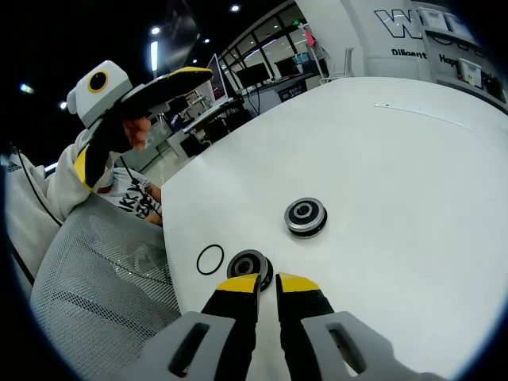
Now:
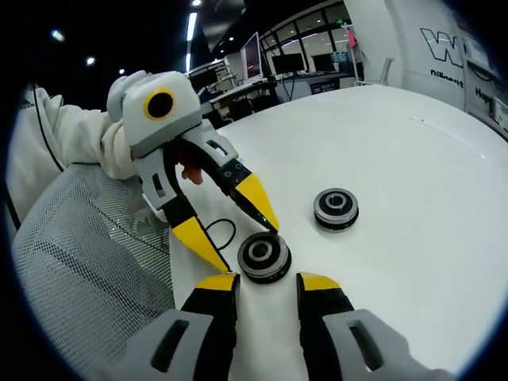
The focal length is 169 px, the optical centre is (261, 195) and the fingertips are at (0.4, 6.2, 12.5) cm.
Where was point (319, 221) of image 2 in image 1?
[292, 231]
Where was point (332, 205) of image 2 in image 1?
[300, 215]
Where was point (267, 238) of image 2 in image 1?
[248, 255]
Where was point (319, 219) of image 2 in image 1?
[291, 229]
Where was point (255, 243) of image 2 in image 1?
[239, 261]
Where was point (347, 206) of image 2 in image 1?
[314, 213]
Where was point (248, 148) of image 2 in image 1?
[224, 172]
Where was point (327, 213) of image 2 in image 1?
[297, 224]
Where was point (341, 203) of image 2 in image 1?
[308, 211]
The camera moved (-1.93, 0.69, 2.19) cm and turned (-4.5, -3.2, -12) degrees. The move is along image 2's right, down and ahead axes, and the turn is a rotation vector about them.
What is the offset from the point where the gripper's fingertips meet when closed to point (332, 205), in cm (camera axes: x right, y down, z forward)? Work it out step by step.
Match in image 1: (300, 215)
Lens distortion: too large to triangulate
Estimated depth ≈ 14.3 cm
Right of the camera ≈ 6.5 cm
Down from the camera ≈ 0.9 cm
Offset = (right, down, depth) - fingertips = (6.5, 0.9, 14.3) - (0.4, 6.2, 12.5) = (6.1, -5.3, 1.8) cm
Between the fingers? no
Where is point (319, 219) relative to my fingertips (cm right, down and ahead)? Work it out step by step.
Match in image 1: (291, 229)
Lens distortion: too large to triangulate
Estimated depth ≈ 14.1 cm
Right of the camera ≈ 5.1 cm
Down from the camera ≈ 2.1 cm
Offset = (right, down, depth) - fingertips = (5.1, 2.1, 14.1) - (0.4, 6.2, 12.5) = (4.7, -4.1, 1.6) cm
Between the fingers? no
